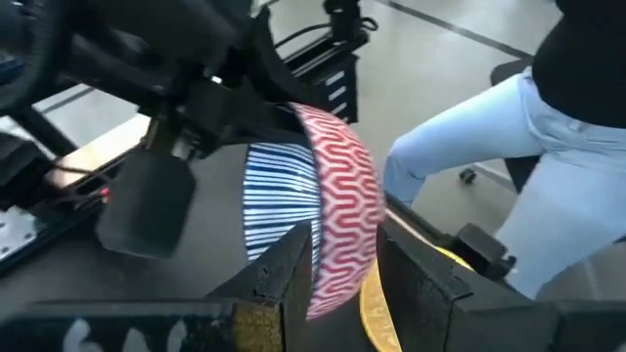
The range from the camera to the spot at (97,207) is 493 mm.
The range from the camera to the spot at (345,74) is 659 mm.
The range from the camera to the spot at (328,129) is 157 mm.
The range from the camera to the spot at (447,42) is 2110 mm.
The range from the camera to the spot at (164,31) is 132 mm.
The range from the camera to the spot at (473,57) is 1970 mm.
The spot at (92,240) has a depth from the camera of 465 mm.
